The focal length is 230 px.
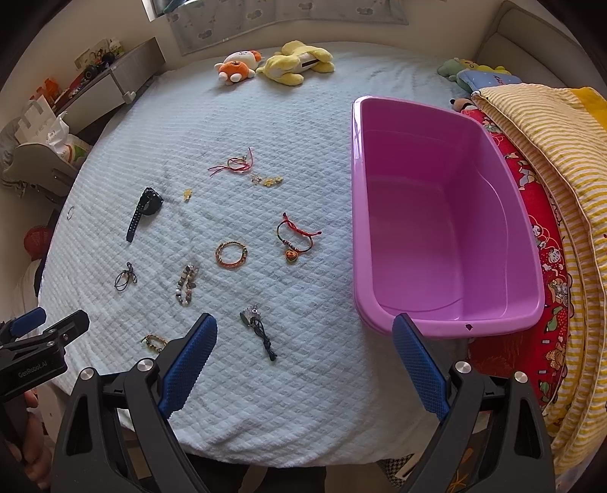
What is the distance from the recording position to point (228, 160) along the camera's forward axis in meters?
0.490

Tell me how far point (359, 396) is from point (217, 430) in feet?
0.812

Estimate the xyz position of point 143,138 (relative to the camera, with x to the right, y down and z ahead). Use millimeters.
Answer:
(-553, -414, 577)

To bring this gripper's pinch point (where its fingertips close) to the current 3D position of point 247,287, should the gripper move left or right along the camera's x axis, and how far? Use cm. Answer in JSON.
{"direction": "left", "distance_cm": 9.9}

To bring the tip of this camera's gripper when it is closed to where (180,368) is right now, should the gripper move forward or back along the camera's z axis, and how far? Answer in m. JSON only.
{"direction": "back", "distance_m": 0.054}

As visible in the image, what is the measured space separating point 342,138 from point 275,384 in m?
0.539

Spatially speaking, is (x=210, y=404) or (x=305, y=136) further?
(x=305, y=136)

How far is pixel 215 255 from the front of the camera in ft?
1.353

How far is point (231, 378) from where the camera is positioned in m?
0.337

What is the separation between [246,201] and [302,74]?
58.7cm

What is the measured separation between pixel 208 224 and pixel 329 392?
0.381m

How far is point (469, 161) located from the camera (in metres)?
0.333

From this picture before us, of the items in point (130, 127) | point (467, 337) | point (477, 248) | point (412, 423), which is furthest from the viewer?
point (130, 127)

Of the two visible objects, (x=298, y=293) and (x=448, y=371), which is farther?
(x=298, y=293)

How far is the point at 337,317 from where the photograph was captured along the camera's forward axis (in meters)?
0.368

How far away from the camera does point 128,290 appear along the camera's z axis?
0.396m

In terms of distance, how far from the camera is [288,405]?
318mm

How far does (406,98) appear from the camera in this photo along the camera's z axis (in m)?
0.575

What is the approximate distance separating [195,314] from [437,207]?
1.712 feet

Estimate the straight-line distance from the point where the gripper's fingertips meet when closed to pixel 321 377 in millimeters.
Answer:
254

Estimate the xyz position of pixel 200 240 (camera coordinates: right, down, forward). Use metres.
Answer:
(-0.205, -0.036, 0.422)

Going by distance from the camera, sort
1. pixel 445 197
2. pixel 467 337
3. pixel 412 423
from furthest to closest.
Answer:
pixel 445 197
pixel 412 423
pixel 467 337

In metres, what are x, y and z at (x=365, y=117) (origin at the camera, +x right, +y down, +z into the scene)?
(0.101, -0.236, 0.328)

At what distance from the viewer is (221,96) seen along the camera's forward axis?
0.613 m

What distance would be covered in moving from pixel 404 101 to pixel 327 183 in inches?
9.02

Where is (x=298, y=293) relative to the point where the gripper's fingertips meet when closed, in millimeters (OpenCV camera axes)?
(-12, 21, 256)

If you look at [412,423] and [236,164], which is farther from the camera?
[236,164]
